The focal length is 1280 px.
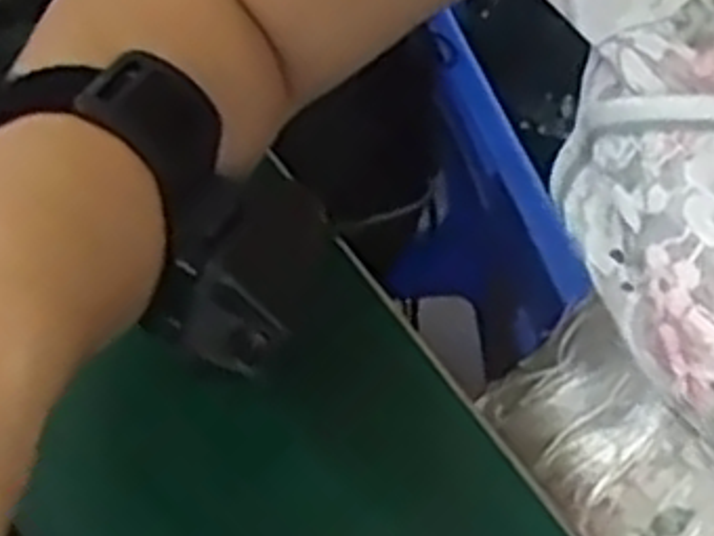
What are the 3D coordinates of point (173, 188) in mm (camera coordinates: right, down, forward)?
(-47, -20, 321)

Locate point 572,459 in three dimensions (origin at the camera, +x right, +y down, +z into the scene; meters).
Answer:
(0.061, 0.055, 0.372)

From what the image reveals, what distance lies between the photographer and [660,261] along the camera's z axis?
249 millimetres

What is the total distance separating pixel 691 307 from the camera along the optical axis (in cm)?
24.5

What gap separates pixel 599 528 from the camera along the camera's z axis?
35.6 centimetres

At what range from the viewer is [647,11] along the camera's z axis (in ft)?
0.84

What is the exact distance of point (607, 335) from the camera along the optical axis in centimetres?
38.7

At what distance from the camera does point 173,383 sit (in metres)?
0.35

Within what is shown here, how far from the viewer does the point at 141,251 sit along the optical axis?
307 mm

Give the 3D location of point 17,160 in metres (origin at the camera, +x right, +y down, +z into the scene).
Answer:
(-0.082, -0.026, 0.304)

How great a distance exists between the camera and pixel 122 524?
34.3cm

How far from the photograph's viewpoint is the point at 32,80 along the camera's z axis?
321mm
